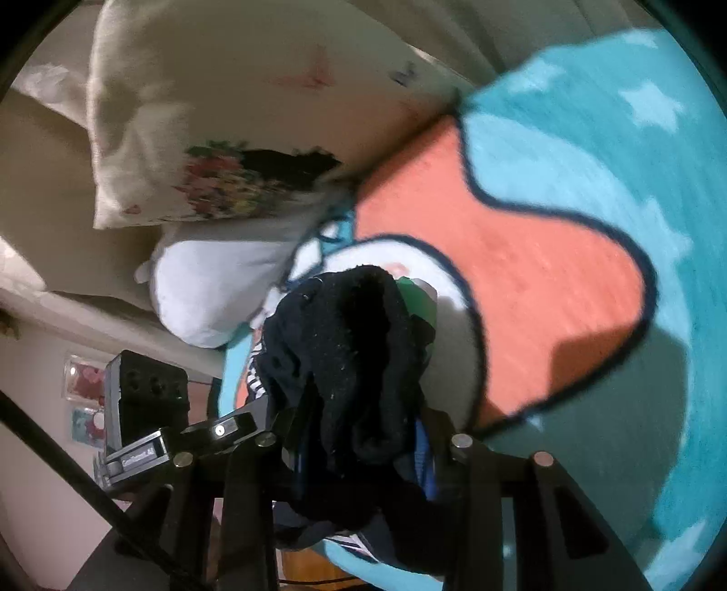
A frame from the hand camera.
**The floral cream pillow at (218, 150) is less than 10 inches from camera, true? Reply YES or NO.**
YES

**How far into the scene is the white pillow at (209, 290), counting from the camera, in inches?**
approximately 14 inches

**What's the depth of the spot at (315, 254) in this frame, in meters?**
approximately 0.32 meters

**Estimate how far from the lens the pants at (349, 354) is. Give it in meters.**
approximately 0.10 meters

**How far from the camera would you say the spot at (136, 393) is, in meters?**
approximately 0.16 meters

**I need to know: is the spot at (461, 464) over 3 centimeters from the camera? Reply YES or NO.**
YES

